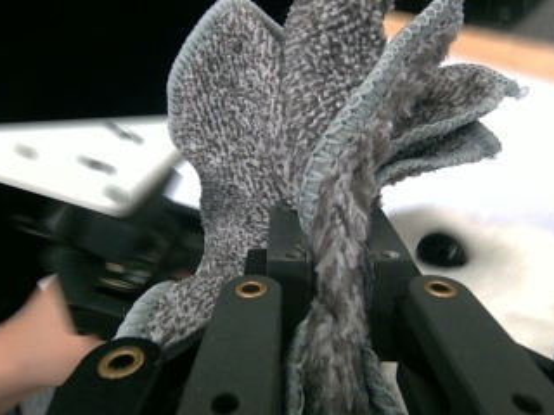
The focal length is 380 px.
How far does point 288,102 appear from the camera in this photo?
104 millimetres

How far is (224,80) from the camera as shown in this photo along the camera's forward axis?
122mm

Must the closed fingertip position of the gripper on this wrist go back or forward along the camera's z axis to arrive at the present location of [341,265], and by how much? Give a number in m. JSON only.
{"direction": "back", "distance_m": 0.033}

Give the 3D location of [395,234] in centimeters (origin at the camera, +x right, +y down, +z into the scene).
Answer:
(2.8, 0.6, 8.6)

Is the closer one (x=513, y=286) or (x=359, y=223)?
(x=359, y=223)

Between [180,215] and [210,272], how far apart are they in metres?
0.071

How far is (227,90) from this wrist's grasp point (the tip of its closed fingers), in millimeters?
54

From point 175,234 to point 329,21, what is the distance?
120mm

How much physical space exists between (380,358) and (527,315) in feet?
0.681

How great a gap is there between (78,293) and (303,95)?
0.409 feet

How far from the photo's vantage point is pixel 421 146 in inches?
4.34

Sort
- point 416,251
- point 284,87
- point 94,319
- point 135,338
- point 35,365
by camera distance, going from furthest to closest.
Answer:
point 416,251 > point 35,365 > point 94,319 > point 284,87 > point 135,338

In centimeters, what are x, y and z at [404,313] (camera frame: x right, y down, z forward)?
(2.5, 2.1, 7.2)

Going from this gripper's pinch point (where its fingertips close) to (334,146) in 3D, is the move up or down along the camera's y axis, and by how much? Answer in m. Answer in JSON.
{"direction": "up", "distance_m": 0.021}

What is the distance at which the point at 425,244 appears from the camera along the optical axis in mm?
285

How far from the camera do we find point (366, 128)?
86mm

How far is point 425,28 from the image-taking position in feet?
0.291

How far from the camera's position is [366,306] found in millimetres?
79

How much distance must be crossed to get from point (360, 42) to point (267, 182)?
47 mm

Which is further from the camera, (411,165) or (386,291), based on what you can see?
(411,165)

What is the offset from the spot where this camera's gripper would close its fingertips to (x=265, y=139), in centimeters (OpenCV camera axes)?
(-1.7, -2.7, 0.2)

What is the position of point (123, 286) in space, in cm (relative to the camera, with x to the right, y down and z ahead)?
(-6.4, 3.3, 16.0)

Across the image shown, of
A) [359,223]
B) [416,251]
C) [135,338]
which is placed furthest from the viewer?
[416,251]

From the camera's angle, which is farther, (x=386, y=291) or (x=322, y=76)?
(x=322, y=76)

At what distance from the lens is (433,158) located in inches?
4.41

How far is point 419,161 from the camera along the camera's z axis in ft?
0.363

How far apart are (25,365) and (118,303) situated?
0.307 feet
